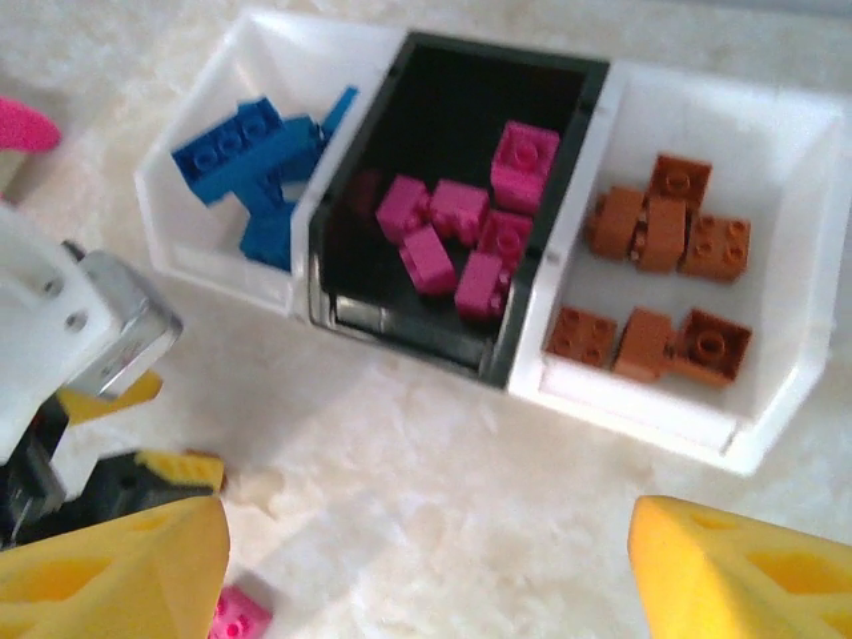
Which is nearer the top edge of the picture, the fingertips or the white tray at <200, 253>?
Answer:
the white tray at <200, 253>
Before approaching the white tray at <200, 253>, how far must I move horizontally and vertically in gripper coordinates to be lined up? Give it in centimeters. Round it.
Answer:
left by 14 centimetres, down by 3 centimetres
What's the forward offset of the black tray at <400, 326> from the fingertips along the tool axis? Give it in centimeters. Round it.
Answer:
about 19 centimetres
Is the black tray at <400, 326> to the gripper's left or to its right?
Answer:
left
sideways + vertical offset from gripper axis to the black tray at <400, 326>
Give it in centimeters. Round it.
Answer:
left by 1 centimetre, down by 5 centimetres
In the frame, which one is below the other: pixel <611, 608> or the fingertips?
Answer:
pixel <611, 608>
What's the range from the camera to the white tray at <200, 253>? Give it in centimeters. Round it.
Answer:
about 32 centimetres
